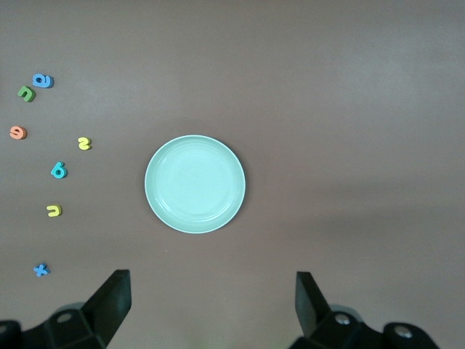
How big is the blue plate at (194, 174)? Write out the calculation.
True size ≈ 19.9 cm
Edge pixels: (144, 184), (245, 184)
Size in pixels = 245 - 144 = 101 px
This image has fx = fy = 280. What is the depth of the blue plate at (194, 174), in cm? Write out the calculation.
Distance = focal length * true size / size in pixels = 280 * 19.9 / 101 = 55.2 cm
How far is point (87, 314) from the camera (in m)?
0.11
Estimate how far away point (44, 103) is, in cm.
55.4
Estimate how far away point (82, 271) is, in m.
0.62
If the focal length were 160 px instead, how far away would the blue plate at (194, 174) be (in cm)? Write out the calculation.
Distance = focal length * true size / size in pixels = 160 * 19.9 / 101 = 31.5 cm
